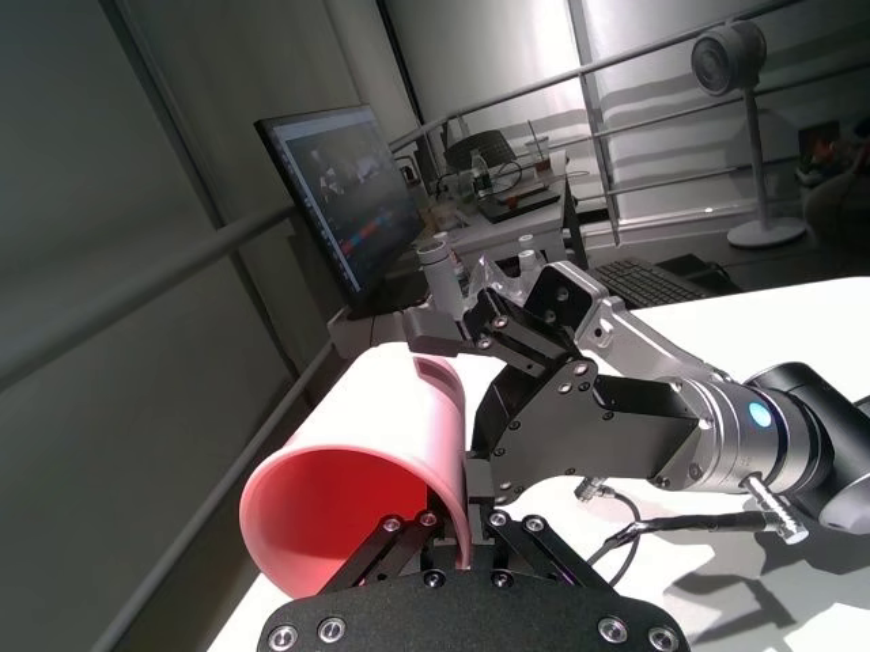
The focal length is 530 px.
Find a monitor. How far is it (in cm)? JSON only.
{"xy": [333, 159], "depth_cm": 112.0}
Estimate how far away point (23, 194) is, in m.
0.867
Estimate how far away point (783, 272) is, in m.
2.272
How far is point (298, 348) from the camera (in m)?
1.516
